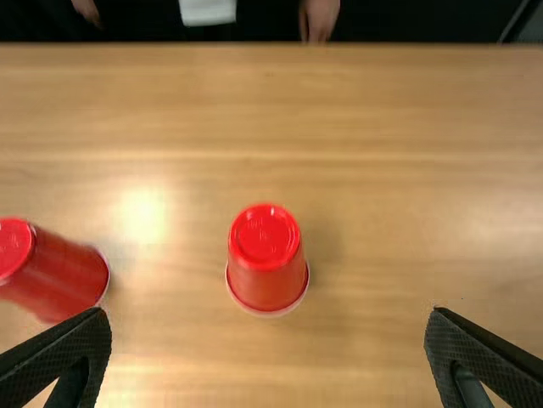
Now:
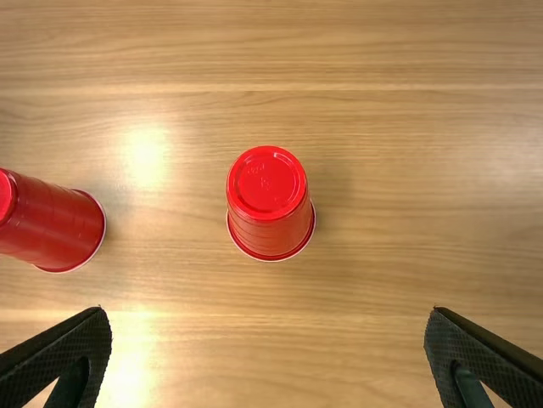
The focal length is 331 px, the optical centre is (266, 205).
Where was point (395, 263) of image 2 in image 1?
[387, 316]
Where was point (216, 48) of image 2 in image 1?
[220, 121]
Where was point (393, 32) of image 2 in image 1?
[374, 111]
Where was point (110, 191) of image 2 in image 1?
[116, 246]
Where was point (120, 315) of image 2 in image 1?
[117, 369]
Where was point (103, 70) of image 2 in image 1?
[118, 138]
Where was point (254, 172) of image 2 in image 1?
[254, 226]
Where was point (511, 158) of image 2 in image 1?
[486, 218]
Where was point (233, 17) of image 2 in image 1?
[236, 97]
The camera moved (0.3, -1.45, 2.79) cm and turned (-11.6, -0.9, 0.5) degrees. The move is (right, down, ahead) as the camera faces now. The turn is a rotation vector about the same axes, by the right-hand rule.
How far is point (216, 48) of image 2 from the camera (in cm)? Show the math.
In image 1: (220, 121)
Lens distortion: small
Without the rotation = (220, 121) rotated by (11.6, 0.9, -0.5) degrees = (221, 45)
Parallax in x = 221 - 216 = 5 px, too small to triangulate
Depth by eye ~ 42.9 cm
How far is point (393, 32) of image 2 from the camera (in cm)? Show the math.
In image 1: (374, 111)
Lens distortion: small
Without the rotation = (374, 111) rotated by (11.6, 0.9, -0.5) degrees = (388, 31)
Parallax in x = 388 - 393 = -5 px, too small to triangulate
Depth by eye ~ 42.3 cm
